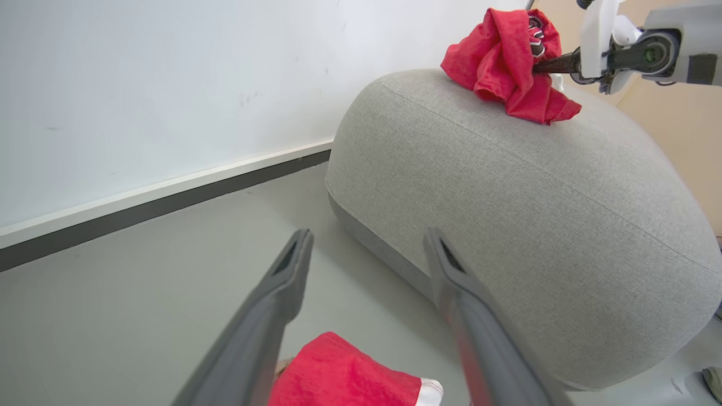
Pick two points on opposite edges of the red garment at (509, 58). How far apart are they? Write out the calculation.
True size ≈ 17.4 cm
Edge pixels: (477, 25), (567, 119)
Size in the image = √((567 - 477)² + (119 - 25)²) = 130 px
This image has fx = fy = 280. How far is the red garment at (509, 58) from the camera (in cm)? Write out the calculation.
Depth = focal length · true size / size in the image = 280 · 17.4 / 130 = 37.5 cm
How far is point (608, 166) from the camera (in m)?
0.329
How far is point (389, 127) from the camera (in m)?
0.400
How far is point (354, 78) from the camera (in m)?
0.700
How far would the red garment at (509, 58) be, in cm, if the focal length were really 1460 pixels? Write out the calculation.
Depth = focal length · true size / size in the image = 1460 · 17.4 / 130 = 195.4 cm
